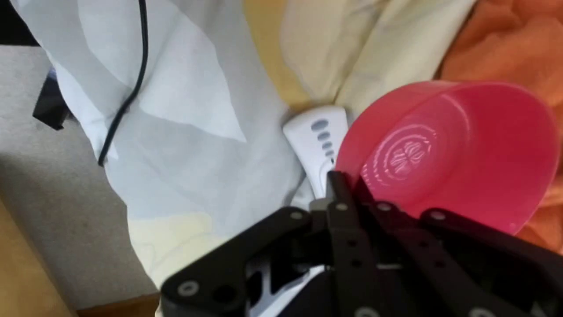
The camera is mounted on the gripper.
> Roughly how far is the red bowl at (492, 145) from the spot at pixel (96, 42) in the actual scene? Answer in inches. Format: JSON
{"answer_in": 12.1}
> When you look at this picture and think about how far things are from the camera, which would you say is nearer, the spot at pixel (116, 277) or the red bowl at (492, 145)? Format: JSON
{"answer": "red bowl at (492, 145)"}
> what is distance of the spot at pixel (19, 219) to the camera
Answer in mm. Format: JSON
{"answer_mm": 1110}
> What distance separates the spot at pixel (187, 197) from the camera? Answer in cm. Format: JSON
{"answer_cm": 33.0}
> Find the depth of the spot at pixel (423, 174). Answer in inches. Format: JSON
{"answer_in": 8.3}
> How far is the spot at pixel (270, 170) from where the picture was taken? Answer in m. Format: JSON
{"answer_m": 0.328}
